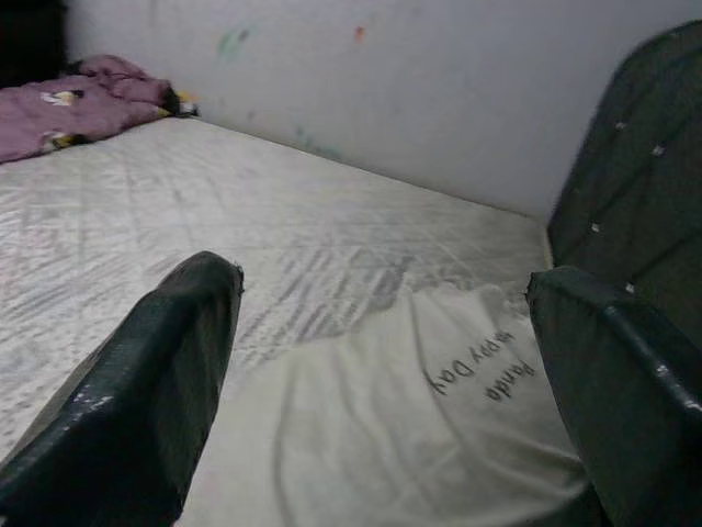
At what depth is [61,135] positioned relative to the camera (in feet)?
3.880

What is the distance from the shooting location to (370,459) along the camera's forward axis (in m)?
0.354

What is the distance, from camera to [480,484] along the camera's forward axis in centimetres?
35.9

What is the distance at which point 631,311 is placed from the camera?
0.240ft

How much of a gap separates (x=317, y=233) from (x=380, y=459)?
27.87 inches

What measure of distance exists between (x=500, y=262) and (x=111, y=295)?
32.20 inches

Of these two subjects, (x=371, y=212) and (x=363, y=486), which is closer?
(x=363, y=486)

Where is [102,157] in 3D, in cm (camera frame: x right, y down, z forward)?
(-65.1, -26.3, 117.0)

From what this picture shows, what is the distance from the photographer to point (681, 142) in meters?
0.637

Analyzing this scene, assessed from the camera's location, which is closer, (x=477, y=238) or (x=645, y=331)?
(x=645, y=331)

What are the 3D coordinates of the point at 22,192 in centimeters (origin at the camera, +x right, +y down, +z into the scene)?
(-68.9, -13.7, 93.7)

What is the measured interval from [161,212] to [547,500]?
2.880ft

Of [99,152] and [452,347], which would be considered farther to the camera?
[99,152]

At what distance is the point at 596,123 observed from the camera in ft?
3.745

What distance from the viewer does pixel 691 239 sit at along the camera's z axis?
0.529 meters

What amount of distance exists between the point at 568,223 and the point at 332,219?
22.82 inches

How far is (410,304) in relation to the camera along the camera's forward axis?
601 mm
